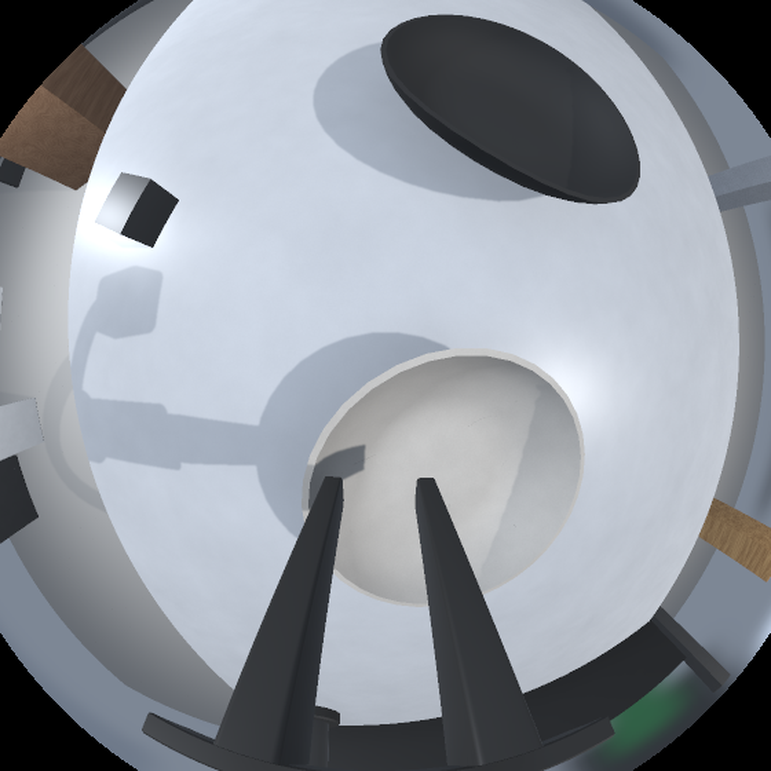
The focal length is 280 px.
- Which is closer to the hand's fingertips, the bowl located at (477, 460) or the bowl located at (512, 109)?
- If you compare the bowl located at (477, 460) and the bowl located at (512, 109), the one nearest the gripper jaws is the bowl located at (477, 460).
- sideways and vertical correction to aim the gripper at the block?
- In the wrist camera view, aligning the jaws with the block takes a move of 13.1 centimeters left and 13.9 centimeters up.
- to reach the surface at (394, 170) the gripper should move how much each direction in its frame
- My fingers reach the surface at (394, 170) once I move 0.8 centimeters right, 15.3 centimeters up and 5.7 centimeters forward.
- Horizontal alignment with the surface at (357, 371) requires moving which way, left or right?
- The surface at (357, 371) lies to the gripper's left.
